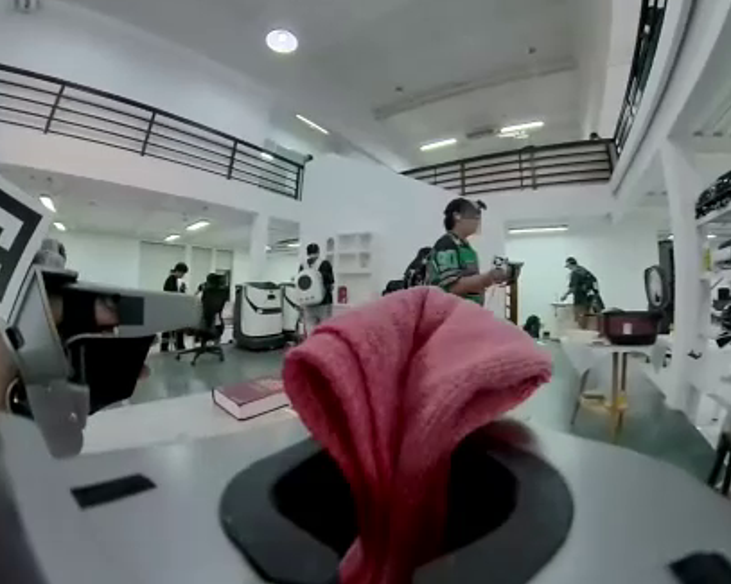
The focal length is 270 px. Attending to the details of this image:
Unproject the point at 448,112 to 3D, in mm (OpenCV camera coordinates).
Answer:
(1879, -4308, 5427)

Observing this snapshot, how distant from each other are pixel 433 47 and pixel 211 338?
257.49 inches

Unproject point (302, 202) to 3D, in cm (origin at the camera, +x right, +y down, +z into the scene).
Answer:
(-128.1, -177.0, 519.5)

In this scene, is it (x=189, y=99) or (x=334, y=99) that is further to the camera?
(x=334, y=99)

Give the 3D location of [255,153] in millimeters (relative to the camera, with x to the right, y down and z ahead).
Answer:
(-2243, -2692, 4869)

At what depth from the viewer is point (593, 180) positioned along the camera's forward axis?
3.552 m

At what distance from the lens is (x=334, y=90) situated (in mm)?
5350

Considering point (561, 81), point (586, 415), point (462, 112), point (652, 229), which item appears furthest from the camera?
point (462, 112)

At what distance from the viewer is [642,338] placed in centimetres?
109.7

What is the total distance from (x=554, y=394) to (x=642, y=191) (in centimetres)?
325.3

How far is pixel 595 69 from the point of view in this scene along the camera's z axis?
291.3cm

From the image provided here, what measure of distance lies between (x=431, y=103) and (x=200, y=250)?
6.358m

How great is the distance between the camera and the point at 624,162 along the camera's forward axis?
244.8 cm

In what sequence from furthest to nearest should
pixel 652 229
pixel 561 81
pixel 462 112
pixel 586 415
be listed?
pixel 462 112, pixel 561 81, pixel 652 229, pixel 586 415

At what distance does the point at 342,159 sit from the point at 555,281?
4.714m

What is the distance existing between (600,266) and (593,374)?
138.28 inches

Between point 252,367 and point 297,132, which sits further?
point 297,132

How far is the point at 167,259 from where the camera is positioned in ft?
17.947

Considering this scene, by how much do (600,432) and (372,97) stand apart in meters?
7.249

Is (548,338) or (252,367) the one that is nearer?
(252,367)

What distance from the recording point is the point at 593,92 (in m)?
3.376

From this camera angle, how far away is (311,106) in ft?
17.966

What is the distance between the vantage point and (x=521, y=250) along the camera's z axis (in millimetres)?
4776
